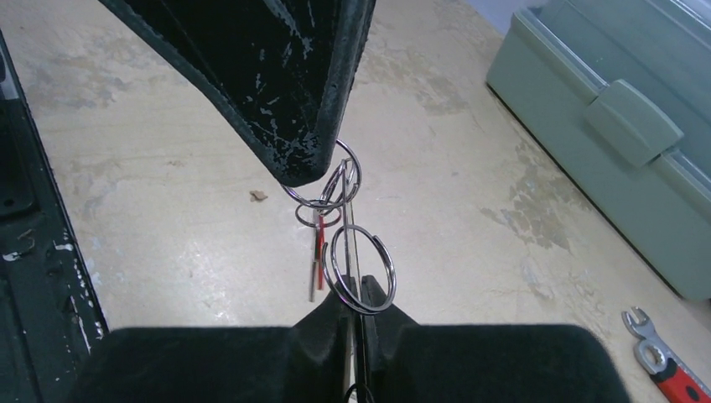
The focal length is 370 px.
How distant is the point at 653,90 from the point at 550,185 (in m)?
0.149

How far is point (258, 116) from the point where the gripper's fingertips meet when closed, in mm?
91

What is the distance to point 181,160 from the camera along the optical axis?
0.351 m

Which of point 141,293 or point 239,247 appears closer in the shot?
point 141,293

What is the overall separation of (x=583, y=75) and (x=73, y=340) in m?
0.555

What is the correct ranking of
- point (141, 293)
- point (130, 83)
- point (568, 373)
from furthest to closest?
point (130, 83), point (141, 293), point (568, 373)

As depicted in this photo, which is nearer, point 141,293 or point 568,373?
point 568,373

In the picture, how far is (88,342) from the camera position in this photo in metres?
0.252

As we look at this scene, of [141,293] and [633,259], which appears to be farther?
[633,259]

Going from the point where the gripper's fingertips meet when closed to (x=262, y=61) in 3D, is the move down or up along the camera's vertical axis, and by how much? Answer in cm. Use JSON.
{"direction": "up", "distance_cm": 6.3}

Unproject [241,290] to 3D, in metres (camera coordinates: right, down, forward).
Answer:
(-0.099, 0.070, 0.300)

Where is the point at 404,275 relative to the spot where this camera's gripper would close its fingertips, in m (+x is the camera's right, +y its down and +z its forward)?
(0.043, 0.031, 0.202)

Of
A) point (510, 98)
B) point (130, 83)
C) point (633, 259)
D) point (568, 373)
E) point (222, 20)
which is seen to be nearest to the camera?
point (568, 373)

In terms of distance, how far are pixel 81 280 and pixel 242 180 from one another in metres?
0.151

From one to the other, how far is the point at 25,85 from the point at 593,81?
0.602 m

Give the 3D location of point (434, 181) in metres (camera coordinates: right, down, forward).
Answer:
(0.085, -0.028, 0.425)

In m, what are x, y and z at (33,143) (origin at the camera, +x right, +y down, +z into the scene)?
(-0.291, -0.055, 0.319)

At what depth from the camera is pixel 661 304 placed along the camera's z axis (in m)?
0.417

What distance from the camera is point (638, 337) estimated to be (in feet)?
1.253

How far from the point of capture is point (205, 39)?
0.220 ft

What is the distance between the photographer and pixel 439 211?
40.3cm

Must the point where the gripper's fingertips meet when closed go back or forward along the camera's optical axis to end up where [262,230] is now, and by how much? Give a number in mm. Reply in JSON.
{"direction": "forward", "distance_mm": 189}

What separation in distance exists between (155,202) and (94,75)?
176mm

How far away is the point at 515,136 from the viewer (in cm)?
51.5

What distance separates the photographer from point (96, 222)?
29.9cm

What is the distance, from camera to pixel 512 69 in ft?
1.671

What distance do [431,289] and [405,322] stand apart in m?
0.269
